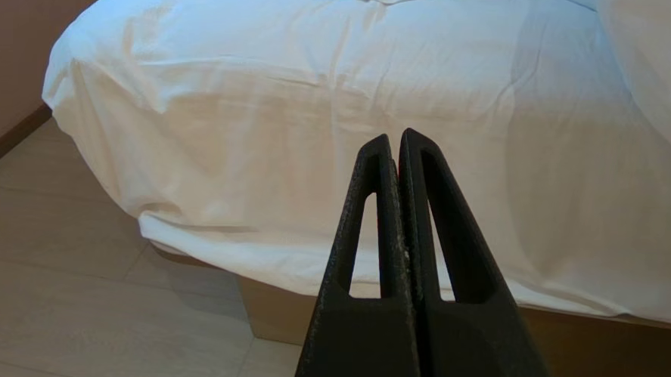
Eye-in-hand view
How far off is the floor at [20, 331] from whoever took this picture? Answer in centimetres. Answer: 92 centimetres
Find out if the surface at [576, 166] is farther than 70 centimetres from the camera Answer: nope
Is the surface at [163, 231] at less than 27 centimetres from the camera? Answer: nope
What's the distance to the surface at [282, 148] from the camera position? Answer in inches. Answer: 20 inches
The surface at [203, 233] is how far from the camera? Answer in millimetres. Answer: 608 millimetres
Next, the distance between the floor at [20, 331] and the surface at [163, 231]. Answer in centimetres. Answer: 51 centimetres
